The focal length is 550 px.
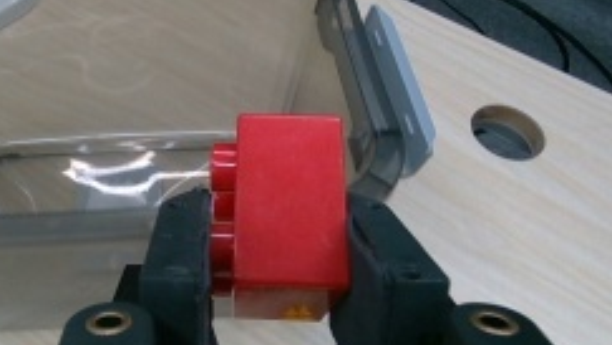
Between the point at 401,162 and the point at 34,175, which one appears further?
the point at 34,175

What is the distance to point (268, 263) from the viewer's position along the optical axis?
0.09m

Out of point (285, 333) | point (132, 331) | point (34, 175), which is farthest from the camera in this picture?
point (34, 175)

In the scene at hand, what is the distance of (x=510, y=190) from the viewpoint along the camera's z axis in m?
0.37

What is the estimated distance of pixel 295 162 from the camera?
0.10m

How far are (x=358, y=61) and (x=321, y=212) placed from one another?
144 millimetres

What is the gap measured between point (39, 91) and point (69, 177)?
2.12 inches

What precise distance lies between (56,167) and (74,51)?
0.245 feet

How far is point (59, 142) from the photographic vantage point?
33.0 centimetres

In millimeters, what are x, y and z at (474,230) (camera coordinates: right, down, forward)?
(100, 35, 346)

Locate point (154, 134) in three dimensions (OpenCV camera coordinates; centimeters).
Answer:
(-9.7, -2.4, 34.3)

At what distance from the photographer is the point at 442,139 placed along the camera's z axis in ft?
1.27

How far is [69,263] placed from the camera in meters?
0.19

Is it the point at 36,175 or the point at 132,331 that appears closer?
the point at 132,331

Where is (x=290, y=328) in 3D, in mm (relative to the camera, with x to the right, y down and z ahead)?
(-8, 83, 288)

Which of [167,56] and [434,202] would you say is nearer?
[167,56]

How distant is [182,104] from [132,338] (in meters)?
0.28

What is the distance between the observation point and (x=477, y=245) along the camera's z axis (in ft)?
1.11

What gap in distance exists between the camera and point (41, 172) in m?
0.32

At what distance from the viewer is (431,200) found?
0.35 meters

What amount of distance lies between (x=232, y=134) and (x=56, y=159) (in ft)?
0.37

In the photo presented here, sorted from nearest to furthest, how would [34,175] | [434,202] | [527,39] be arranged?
[34,175] < [434,202] < [527,39]
